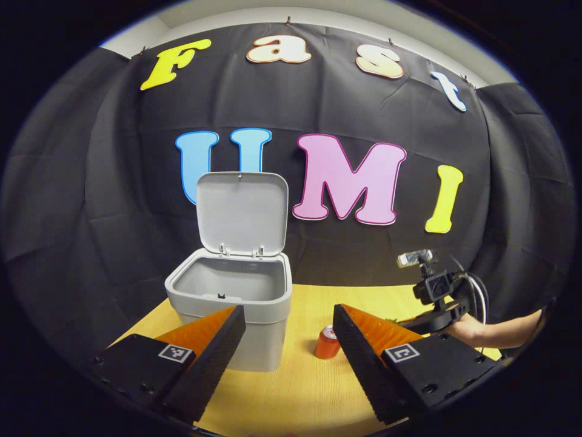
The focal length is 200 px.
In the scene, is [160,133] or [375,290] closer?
[160,133]

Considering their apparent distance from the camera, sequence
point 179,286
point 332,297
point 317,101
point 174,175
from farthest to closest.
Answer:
point 332,297 → point 174,175 → point 317,101 → point 179,286

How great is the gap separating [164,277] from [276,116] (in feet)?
3.10

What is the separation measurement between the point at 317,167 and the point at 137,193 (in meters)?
0.72

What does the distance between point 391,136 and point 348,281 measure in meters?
0.65

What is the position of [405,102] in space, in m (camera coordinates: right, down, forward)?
(0.403, -0.471, 0.476)

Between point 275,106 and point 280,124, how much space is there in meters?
0.07

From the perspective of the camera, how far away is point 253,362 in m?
0.29

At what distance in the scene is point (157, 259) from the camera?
29.25 inches

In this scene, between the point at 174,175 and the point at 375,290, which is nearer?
the point at 174,175

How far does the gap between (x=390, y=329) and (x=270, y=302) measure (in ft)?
0.63

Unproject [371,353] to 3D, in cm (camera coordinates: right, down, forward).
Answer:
(4.1, 7.6, 6.8)

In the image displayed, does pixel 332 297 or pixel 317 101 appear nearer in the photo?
pixel 317 101

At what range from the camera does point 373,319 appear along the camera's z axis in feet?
0.34

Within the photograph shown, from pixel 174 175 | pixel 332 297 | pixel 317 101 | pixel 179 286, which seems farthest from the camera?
pixel 332 297

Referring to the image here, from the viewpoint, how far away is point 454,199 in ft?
1.86

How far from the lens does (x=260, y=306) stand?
24.0 centimetres

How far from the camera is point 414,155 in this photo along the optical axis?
21.02 inches

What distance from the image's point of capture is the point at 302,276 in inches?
29.36

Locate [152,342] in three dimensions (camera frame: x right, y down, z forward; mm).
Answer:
(-70, 70, 58)

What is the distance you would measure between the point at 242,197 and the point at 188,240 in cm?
46.0

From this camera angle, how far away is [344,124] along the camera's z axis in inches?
20.93

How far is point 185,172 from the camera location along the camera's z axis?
59.1 cm
